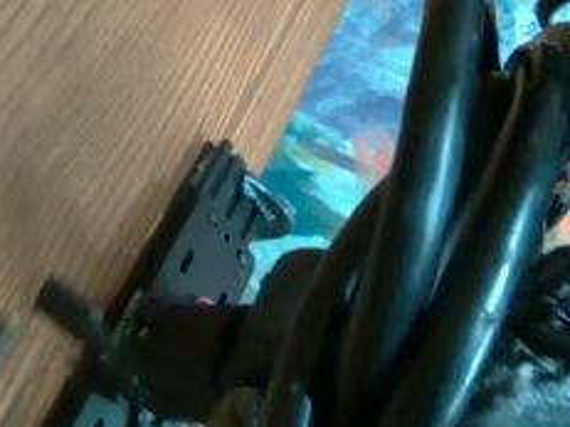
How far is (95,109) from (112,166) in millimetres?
34

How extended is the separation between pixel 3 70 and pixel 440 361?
38.5 cm

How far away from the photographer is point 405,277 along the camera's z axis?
0.07 metres

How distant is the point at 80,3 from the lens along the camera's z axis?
456mm

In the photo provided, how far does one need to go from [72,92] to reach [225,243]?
0.441 ft

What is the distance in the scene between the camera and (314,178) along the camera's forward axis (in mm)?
1205

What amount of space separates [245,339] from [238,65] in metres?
0.26

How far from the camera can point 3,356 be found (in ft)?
1.33

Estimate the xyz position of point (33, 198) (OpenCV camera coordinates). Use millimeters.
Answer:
(-131, -8, 425)

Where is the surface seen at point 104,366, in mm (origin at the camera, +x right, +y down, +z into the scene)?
(-93, 78, 427)

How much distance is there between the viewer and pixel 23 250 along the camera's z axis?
1.370 ft

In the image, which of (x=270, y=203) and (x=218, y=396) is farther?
(x=270, y=203)

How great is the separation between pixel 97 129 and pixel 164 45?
0.08 meters

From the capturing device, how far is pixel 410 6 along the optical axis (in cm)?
90.9

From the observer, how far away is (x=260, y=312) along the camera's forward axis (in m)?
0.37

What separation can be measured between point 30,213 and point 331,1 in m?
0.37

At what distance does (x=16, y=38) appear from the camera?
420mm

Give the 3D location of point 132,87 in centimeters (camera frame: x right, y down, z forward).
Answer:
(-9.2, -7.7, 48.7)

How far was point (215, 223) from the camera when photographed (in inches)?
19.75
